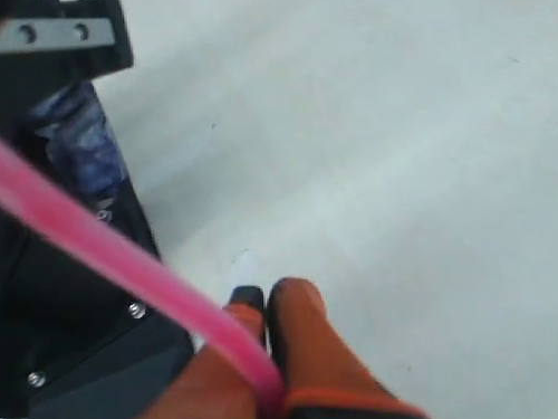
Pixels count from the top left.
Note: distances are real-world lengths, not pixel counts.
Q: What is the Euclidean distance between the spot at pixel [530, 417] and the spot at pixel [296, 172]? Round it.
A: Approximately 18 cm.
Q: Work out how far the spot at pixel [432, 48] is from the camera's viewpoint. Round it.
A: Depth: 35 cm.
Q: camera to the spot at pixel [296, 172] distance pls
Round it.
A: Looks like 35 cm.
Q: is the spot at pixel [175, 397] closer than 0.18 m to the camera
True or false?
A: true
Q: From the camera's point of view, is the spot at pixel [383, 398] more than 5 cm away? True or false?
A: true
